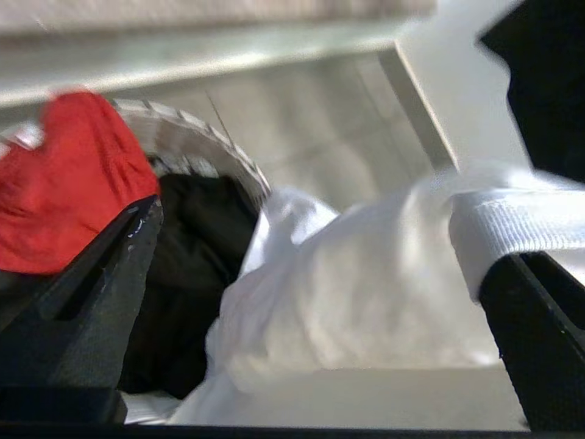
Does the spot at x=54, y=257 or the spot at x=571, y=166 sit farther from the camera?
the spot at x=571, y=166
Of the spot at x=168, y=217 and the spot at x=102, y=215, which has the smaller depth?
the spot at x=102, y=215
The spot at x=7, y=219 is how far from the spot at x=102, y=215?
0.084 metres
What's the distance to the spot at x=145, y=396 from the camera position?
0.430 metres
Between the spot at x=579, y=180 and the spot at x=7, y=219, which is further from where the shot was taken?
the spot at x=579, y=180
How much distance lies between the spot at x=168, y=217 and the spot at x=579, y=180, point to point?
0.614 metres
